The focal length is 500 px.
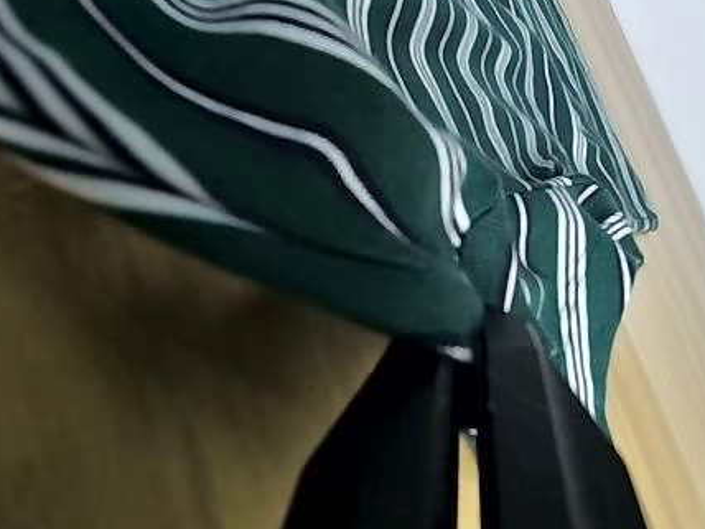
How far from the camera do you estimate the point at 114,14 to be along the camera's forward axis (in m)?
0.097

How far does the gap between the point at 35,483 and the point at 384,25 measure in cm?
15.2

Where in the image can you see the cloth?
(378,254)

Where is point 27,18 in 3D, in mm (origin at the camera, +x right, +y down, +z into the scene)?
(-50, -38, 86)

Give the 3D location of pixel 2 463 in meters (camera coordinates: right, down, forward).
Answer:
(-0.048, 0.028, 0.074)

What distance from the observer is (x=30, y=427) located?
75 mm

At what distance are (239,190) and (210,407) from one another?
0.039 metres

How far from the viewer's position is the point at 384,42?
0.538ft

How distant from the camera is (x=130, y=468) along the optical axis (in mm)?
82

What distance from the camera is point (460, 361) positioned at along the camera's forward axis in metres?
0.076

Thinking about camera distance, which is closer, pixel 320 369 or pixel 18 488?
pixel 18 488

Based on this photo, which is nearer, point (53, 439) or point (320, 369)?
point (53, 439)

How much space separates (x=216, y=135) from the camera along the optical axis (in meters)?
0.095

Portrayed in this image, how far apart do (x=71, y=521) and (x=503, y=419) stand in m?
0.061

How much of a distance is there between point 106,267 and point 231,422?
3.4cm

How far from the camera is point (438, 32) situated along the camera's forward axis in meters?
0.193

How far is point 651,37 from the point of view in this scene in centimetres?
56.0
